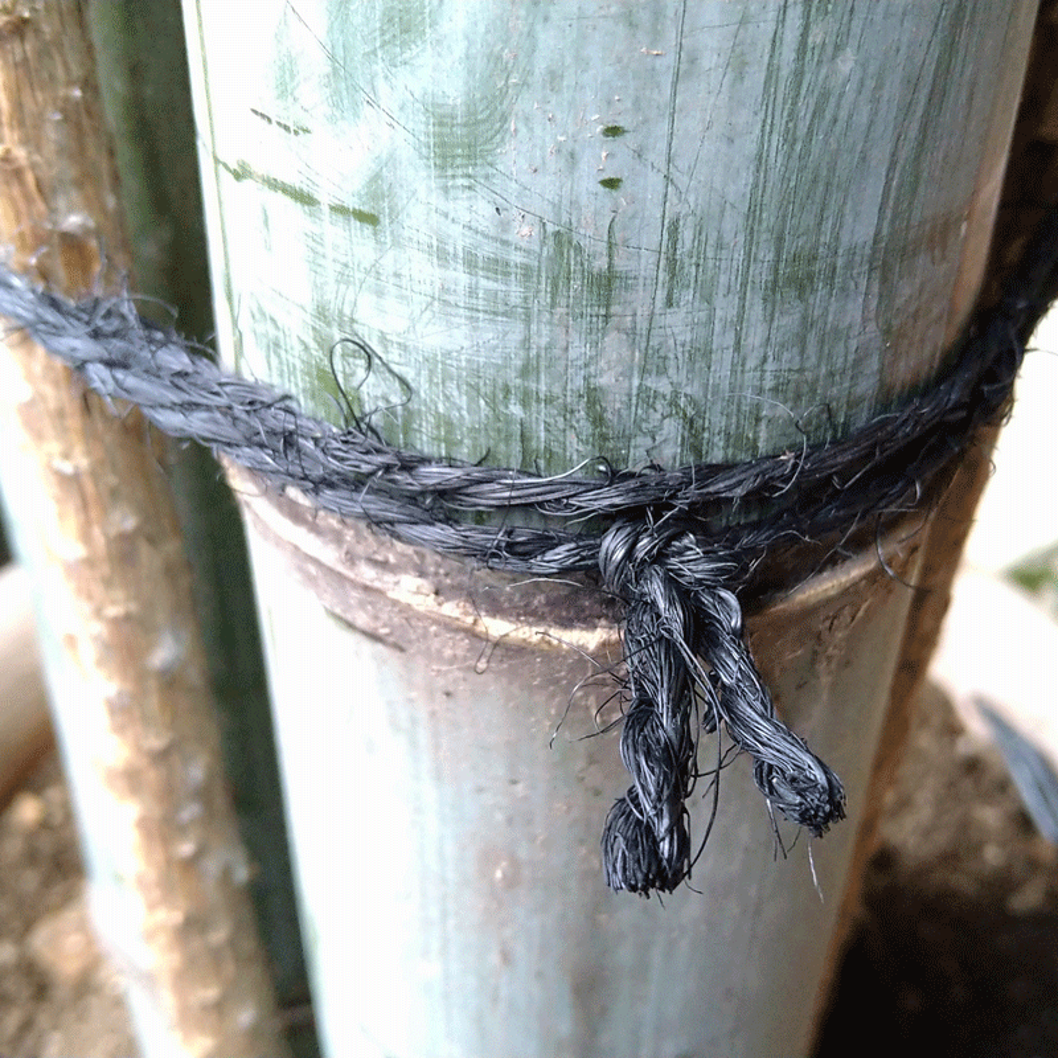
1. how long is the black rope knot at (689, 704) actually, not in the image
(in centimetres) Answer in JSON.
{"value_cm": 4.3}
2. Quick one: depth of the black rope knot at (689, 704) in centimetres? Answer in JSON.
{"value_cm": 23.0}
